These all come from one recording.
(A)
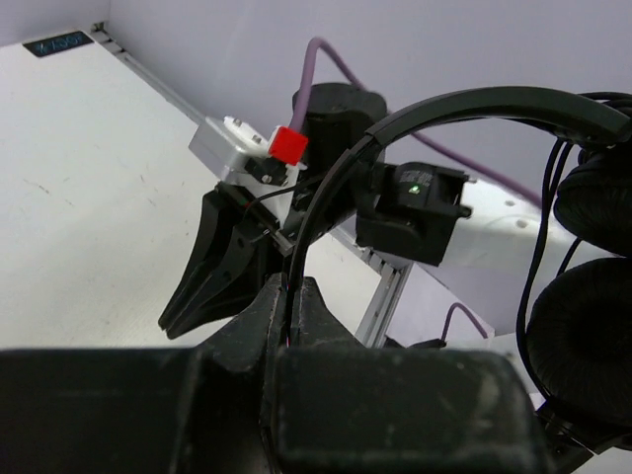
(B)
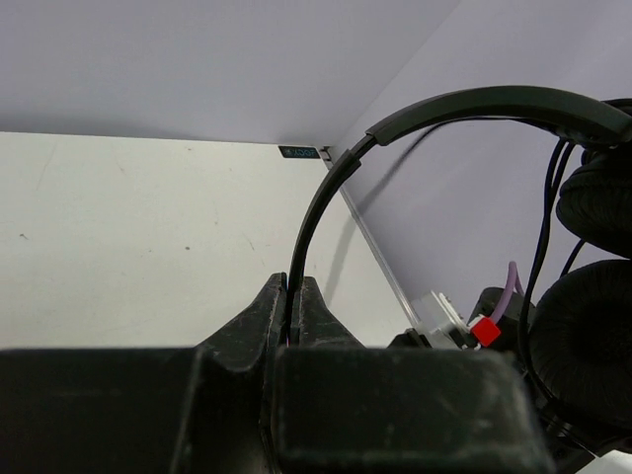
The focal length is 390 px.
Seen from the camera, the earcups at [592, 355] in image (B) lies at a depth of 152 millimeters.
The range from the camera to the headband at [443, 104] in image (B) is 110 millimeters.
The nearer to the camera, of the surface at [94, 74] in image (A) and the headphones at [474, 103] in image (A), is the headphones at [474, 103] in image (A).
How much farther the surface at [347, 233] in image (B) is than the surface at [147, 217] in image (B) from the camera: 229 millimeters.
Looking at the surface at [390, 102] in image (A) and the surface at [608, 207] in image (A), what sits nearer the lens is the surface at [608, 207] in image (A).
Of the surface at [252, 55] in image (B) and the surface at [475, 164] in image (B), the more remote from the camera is the surface at [475, 164] in image (B).
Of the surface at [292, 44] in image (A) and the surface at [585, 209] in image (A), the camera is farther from the surface at [292, 44] in image (A).
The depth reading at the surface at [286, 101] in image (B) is 733 millimeters.
